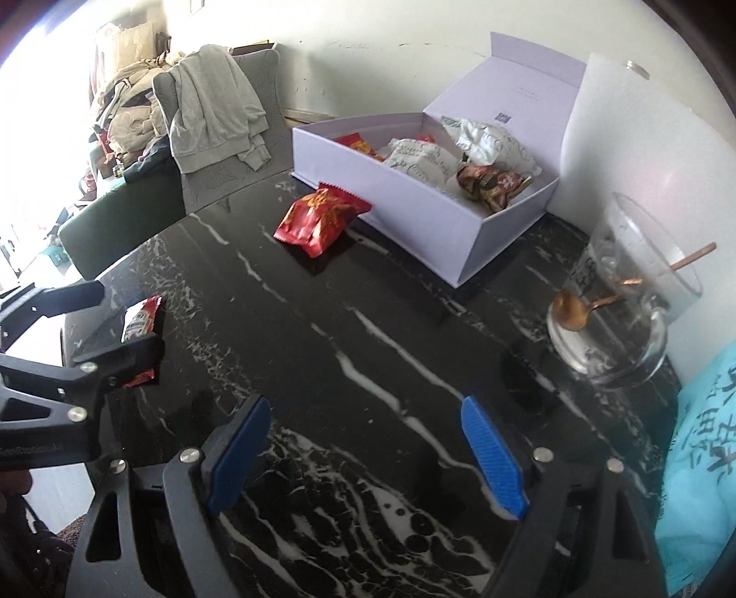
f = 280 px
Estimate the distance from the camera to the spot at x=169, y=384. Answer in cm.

Close to 13.8 centimeters.

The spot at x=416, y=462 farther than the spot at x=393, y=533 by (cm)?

Estimated 2.3 centimeters.

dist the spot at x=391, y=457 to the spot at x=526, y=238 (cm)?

I get 25.1 centimeters.

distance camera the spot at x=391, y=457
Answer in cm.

It's 12.9 centimeters away.

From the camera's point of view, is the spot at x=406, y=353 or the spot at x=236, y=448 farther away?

The spot at x=406, y=353 is further away.

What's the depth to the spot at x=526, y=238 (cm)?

The spot at x=526, y=238 sits about 25.3 centimeters away.

